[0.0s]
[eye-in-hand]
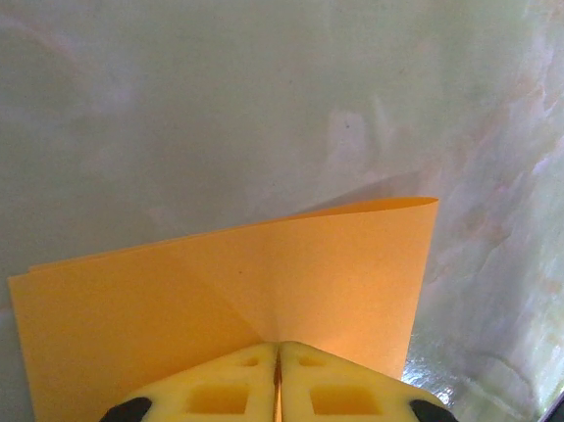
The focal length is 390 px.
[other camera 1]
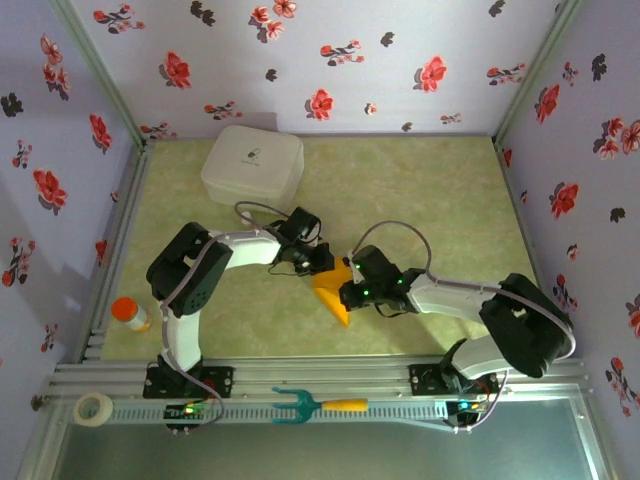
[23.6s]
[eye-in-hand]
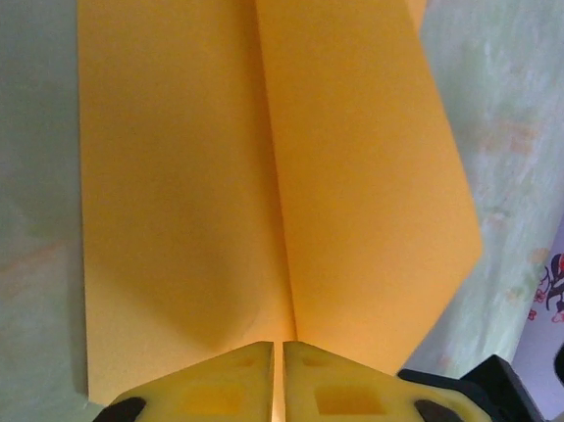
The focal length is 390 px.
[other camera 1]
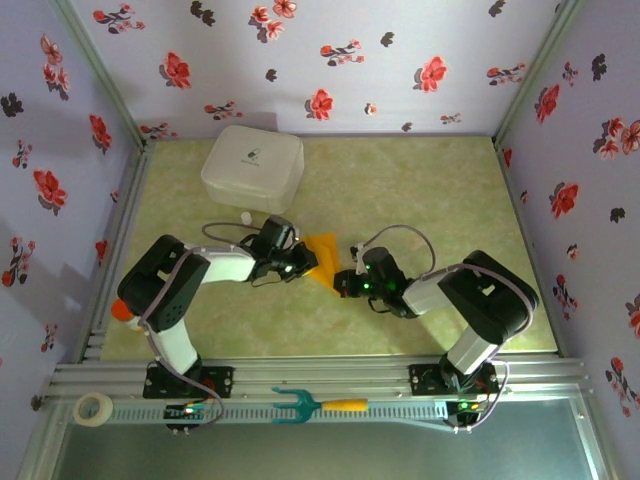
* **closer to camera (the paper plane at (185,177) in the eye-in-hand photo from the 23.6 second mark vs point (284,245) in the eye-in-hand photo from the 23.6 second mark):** paper plane at (185,177) in the eye-in-hand photo from the 23.6 second mark
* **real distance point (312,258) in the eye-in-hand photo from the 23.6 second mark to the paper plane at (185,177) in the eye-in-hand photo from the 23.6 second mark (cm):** 5
